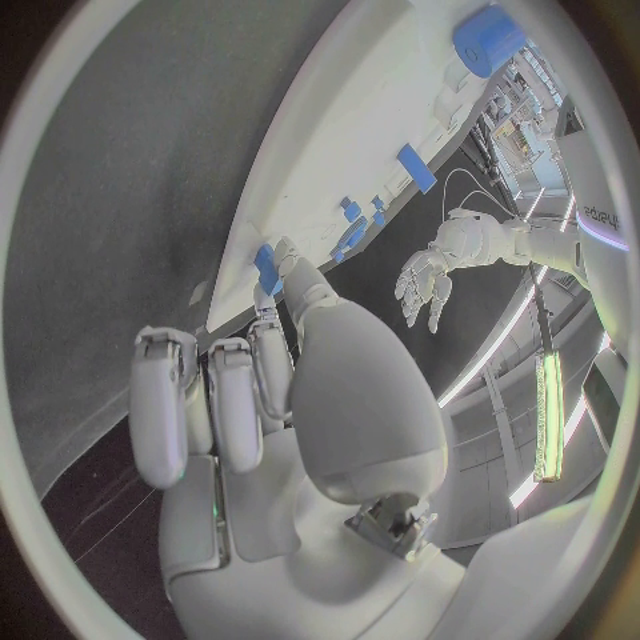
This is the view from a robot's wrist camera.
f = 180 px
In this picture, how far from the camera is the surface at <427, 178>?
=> Approximately 11.8 cm.
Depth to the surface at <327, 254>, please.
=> Approximately 29.9 cm.
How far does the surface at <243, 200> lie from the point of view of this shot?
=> Approximately 8.1 cm.
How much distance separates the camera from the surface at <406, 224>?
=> Approximately 73.5 cm.
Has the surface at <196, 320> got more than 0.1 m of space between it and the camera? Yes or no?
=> Yes.
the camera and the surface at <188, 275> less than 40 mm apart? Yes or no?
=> No.
